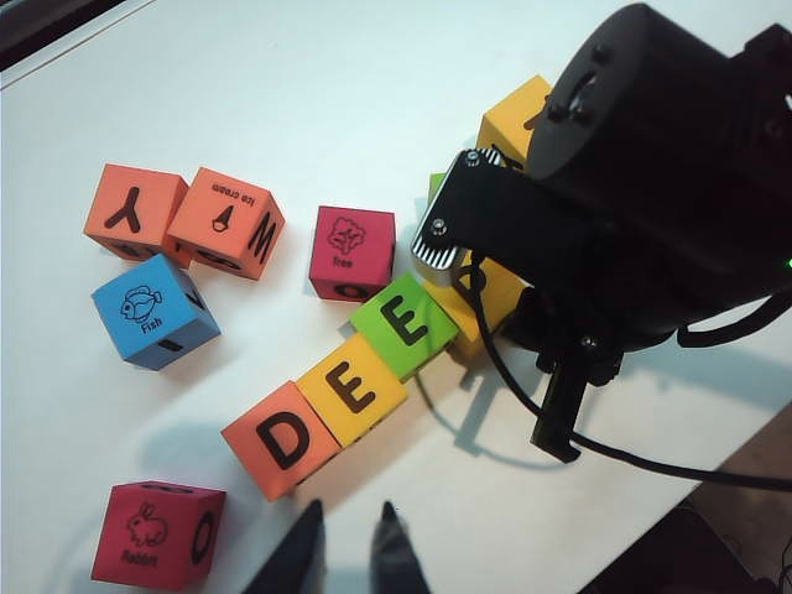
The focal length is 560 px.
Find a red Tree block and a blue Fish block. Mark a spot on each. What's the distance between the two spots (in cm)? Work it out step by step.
Red Tree block: at (353, 251), depth ≈ 36.0 cm
Blue Fish block: at (155, 311), depth ≈ 34.9 cm
Gap in the image plane ≈ 12.7 cm
Depth gap = 36.0 - 34.9 = 1.1 cm
Total distance = √(gap in the image plane² + depth gap²) = √(12.7² + 1.1²) = 12.7 cm
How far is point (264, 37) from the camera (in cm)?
45.9
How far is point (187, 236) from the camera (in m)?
0.362
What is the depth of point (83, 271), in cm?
40.9
